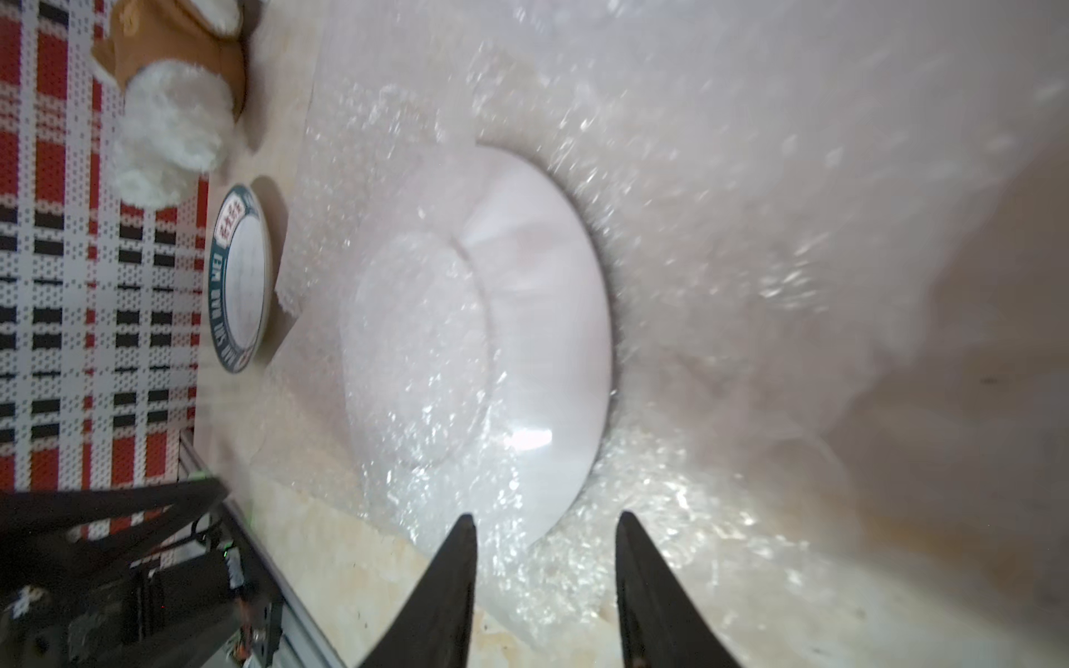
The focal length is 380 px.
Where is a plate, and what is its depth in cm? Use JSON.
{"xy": [239, 260], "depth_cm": 41.4}
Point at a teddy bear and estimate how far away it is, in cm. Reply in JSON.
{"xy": [168, 54], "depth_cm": 37.6}
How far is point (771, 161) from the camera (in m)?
0.118
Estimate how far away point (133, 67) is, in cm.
38.3
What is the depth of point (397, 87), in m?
0.237
